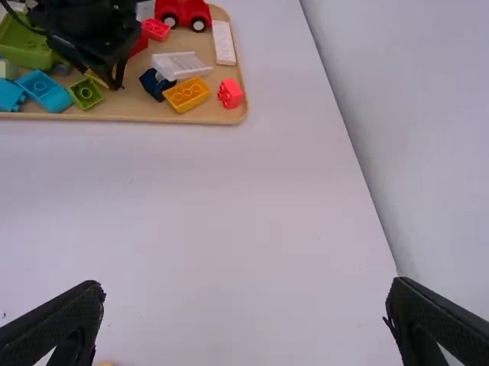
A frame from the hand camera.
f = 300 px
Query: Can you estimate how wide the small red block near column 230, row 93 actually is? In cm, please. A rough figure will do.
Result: ~4 cm.
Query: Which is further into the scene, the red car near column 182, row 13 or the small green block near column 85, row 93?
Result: The red car.
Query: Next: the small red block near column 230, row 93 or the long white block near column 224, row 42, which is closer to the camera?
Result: The small red block.
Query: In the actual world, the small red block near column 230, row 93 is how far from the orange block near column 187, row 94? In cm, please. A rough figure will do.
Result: ~6 cm.
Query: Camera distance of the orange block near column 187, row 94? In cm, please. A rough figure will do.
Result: ~42 cm.
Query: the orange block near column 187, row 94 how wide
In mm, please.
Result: ~40 mm.
